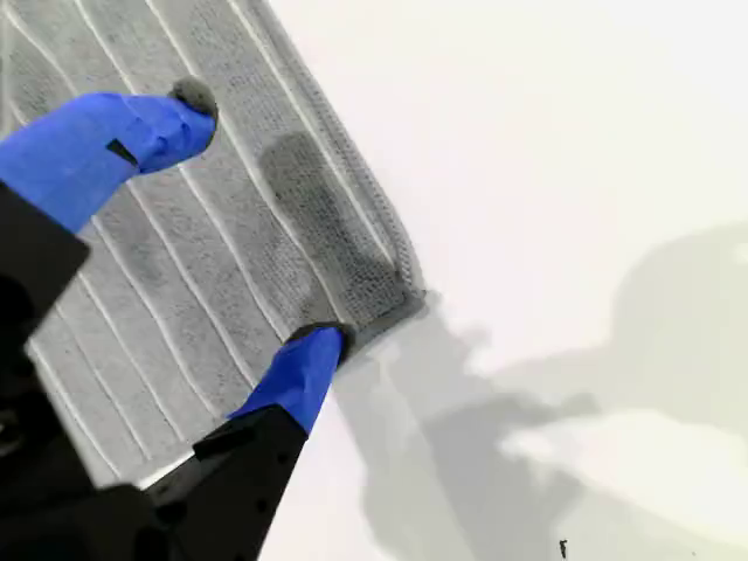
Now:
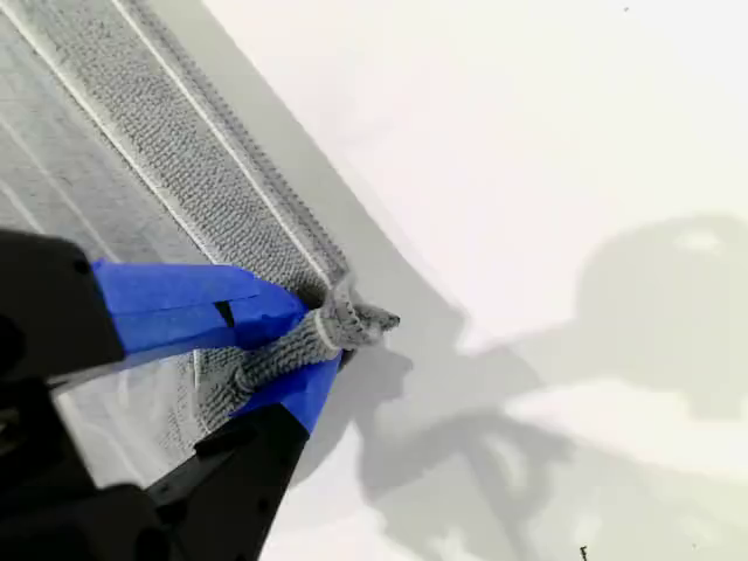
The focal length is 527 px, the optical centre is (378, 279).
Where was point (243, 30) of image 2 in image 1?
out of view
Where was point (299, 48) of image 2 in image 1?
out of view
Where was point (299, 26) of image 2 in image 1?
out of view
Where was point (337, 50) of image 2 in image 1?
out of view
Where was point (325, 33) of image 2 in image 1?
out of view
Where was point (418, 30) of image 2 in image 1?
out of view
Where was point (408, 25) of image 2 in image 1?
out of view
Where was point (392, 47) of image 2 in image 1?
out of view
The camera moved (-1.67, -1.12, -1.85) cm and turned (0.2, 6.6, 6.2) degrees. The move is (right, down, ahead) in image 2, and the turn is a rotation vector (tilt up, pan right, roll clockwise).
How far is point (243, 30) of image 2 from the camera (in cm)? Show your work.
In image 1: out of view, so can't triangulate
Estimated depth ≈ 15.8 cm
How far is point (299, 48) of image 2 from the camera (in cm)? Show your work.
In image 1: out of view, so can't triangulate
Estimated depth ≈ 15.8 cm
